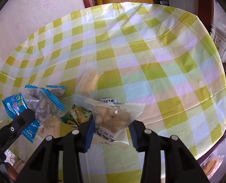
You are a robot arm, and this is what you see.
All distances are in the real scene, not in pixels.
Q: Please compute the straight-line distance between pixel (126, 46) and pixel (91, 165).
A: 32.3 cm
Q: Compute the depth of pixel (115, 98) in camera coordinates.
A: 18.3 cm
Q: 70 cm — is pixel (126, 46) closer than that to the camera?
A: Yes
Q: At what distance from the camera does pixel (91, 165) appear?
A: 11.5 cm
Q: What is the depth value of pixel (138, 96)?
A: 17.8 cm
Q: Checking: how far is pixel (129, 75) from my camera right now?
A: 21.3 cm
